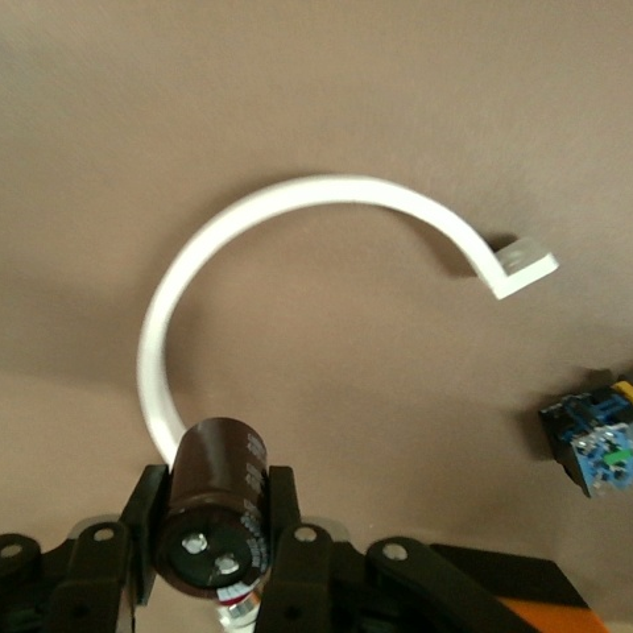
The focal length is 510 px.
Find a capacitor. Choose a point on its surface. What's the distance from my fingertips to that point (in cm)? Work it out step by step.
Where the fingertips would meet: pixel (217, 515), depth ≈ 16.4 cm
Capacitor: pixel (212, 509), depth ≈ 12.2 cm
Forward = object depth − fingertip depth = 12.2 − 16.4 = -4.2 cm
Right of the fingertips ≈ 0.2 cm
Down from the fingertips ≈ -1.8 cm
Total distance = √(forward² + right² + down²) = √((-4.2)² + 0.2² + (-1.8)²) = 4.6 cm
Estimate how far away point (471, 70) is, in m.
0.192
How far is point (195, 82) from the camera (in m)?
0.192
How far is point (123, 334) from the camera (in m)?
0.225
